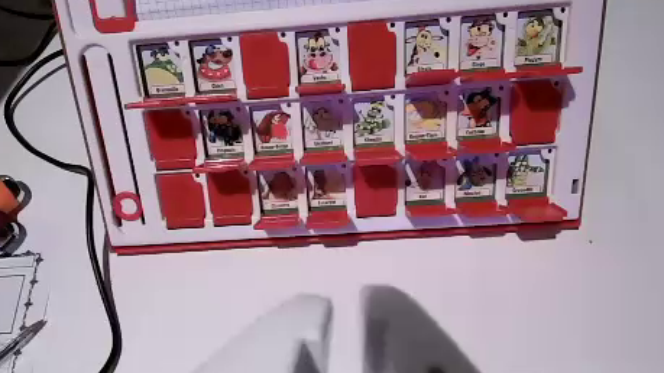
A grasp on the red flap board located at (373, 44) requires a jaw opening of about 27 mm.
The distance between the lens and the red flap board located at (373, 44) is 288 mm.
